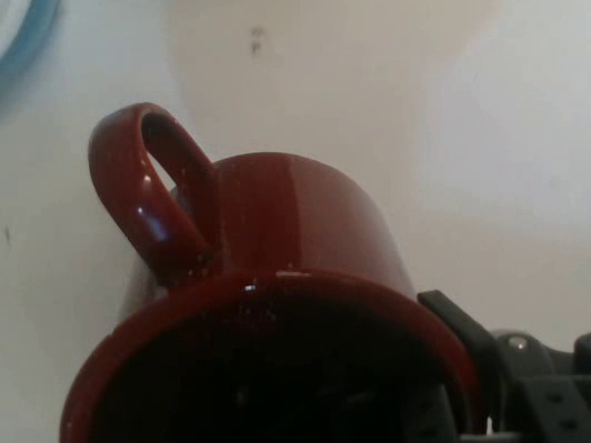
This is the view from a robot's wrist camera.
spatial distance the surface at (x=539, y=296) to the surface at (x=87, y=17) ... 27.7 cm
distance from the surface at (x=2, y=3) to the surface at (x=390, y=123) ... 21.6 cm
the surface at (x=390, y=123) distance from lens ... 34.4 cm
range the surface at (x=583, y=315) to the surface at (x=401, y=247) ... 9.7 cm
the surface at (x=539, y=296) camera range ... 34.2 cm
